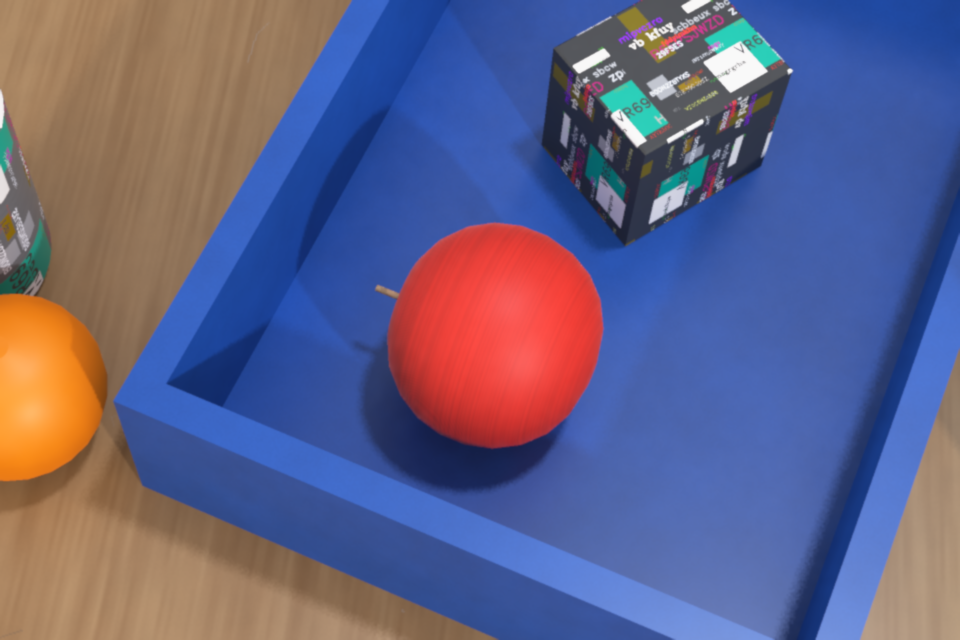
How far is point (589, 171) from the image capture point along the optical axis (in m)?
0.709

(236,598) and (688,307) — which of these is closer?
(236,598)

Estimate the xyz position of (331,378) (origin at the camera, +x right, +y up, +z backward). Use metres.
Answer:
(-0.058, -0.023, -0.684)

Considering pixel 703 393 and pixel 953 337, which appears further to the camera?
pixel 703 393

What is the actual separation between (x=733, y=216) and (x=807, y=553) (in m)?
0.149

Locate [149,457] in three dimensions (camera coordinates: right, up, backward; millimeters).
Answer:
(-119, -50, -631)

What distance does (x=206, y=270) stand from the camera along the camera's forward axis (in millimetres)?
622

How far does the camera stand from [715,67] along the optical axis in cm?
67.6

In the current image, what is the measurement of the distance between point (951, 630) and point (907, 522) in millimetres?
44

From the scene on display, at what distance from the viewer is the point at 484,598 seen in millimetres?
608

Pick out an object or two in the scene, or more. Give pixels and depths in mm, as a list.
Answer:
- box (661, 109): 665 mm

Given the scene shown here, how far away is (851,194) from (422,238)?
181mm

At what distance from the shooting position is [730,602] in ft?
2.122

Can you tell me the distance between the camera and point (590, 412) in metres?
0.681

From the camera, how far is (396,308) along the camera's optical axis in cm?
63.4

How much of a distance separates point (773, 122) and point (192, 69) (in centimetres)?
24.8

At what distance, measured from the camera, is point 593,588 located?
572mm

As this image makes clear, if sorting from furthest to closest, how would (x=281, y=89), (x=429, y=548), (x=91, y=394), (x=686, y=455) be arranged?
(x=281, y=89) > (x=686, y=455) > (x=91, y=394) > (x=429, y=548)
